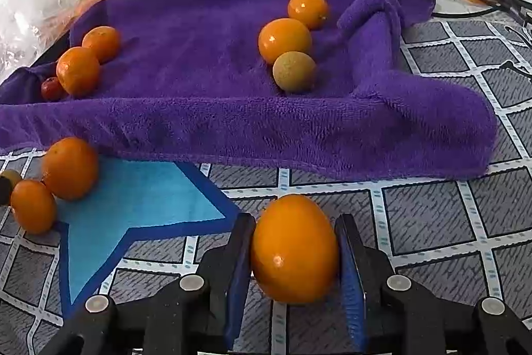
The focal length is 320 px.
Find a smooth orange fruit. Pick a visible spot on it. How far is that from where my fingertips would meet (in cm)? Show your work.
Where the fingertips would meet: pixel (297, 230), depth ≈ 12.9 cm
Smooth orange fruit: pixel (284, 34), depth ≈ 19.0 cm
Forward = object depth − fingertip depth = 19.0 − 12.9 = 6.1 cm
Right of the fingertips ≈ -0.8 cm
Down from the fingertips ≈ -10.4 cm
Distance = √(forward² + right² + down²) = √(6.1² + (-0.8)² + (-10.4)²) = 12.1 cm
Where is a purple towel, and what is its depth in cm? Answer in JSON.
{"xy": [141, 111], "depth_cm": 14.8}
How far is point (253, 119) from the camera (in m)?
0.138
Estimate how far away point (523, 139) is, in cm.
14.2
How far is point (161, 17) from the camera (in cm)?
30.5
